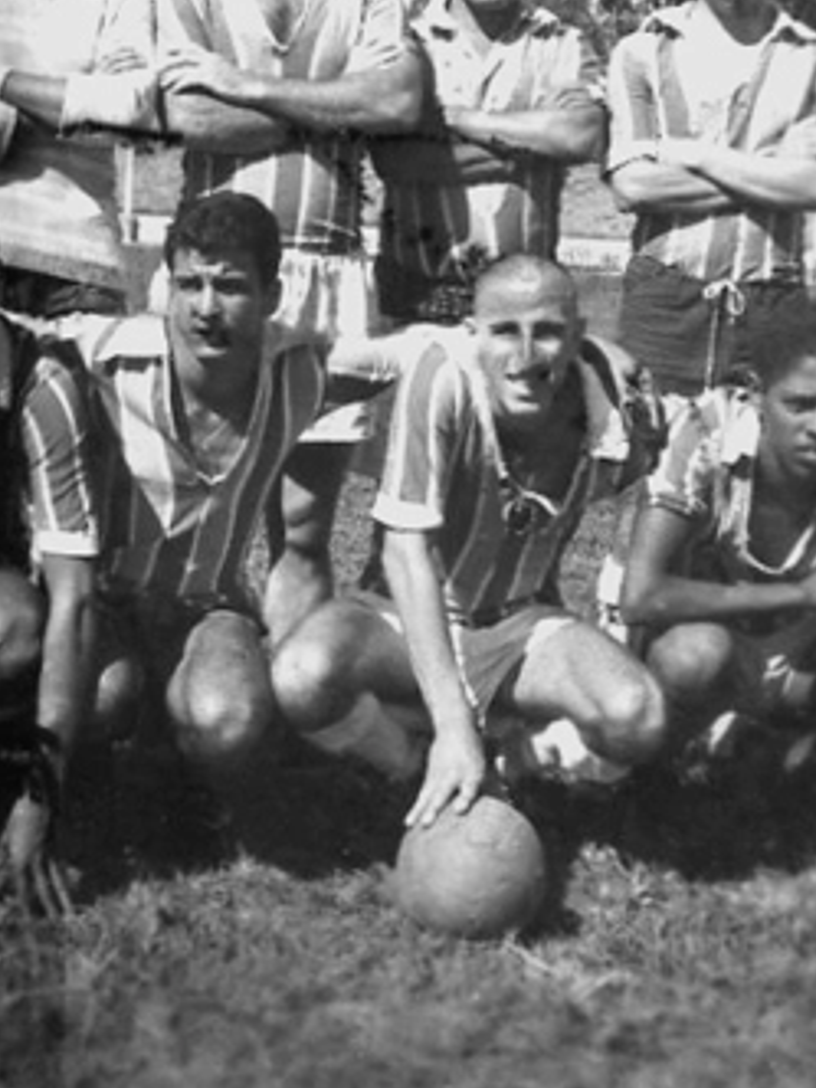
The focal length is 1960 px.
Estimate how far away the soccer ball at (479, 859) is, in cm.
325.6
